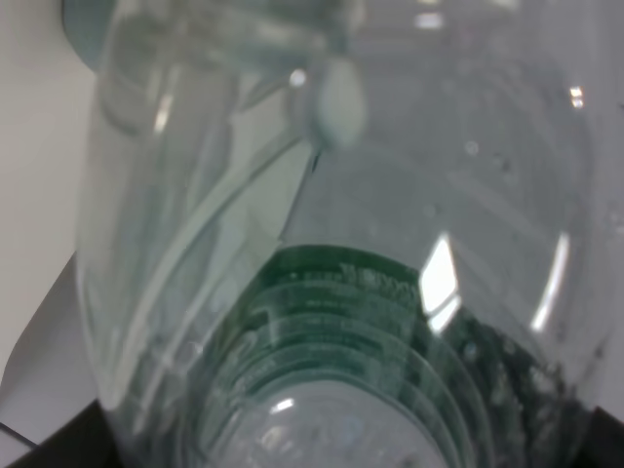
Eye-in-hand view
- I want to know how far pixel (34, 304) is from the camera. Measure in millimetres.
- Approximately 334 millimetres.
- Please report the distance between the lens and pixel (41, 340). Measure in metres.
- Approximately 0.365 metres.
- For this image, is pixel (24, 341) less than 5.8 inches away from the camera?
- No
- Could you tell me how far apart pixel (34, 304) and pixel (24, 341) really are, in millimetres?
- I get 29 millimetres.
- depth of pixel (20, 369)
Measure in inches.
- About 14.2 inches from the camera.
